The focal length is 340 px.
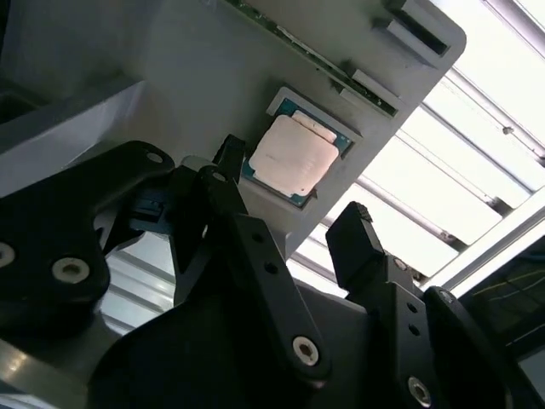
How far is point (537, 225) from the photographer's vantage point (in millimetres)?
241

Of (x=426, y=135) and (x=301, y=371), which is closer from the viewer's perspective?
(x=301, y=371)

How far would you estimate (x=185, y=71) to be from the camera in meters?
0.191

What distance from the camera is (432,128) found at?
210 millimetres

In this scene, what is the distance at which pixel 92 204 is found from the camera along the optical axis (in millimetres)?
78

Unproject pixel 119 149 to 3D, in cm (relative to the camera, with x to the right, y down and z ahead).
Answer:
(-4.6, -1.6, 10.2)

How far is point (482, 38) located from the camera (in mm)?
184

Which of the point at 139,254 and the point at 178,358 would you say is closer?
the point at 178,358

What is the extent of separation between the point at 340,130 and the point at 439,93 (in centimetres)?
6.5

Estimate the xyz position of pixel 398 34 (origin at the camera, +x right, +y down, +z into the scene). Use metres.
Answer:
(0.060, -0.079, 0.158)

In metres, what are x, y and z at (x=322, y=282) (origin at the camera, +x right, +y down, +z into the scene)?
(0.042, 0.066, 0.278)

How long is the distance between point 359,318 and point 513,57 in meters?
0.187

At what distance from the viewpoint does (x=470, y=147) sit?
0.216 meters

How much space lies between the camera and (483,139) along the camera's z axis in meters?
0.213

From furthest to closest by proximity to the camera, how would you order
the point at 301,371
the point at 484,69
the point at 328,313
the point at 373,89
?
1. the point at 484,69
2. the point at 373,89
3. the point at 328,313
4. the point at 301,371

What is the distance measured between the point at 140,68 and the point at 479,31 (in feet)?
0.620

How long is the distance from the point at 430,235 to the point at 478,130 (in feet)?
0.268

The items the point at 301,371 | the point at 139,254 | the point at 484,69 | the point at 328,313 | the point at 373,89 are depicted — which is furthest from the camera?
the point at 139,254

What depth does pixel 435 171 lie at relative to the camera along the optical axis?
0.225 meters

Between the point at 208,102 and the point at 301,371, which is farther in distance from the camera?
the point at 208,102

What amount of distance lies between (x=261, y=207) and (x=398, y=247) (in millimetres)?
111

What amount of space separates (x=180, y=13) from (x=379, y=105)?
0.378 feet

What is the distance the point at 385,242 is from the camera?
255 millimetres
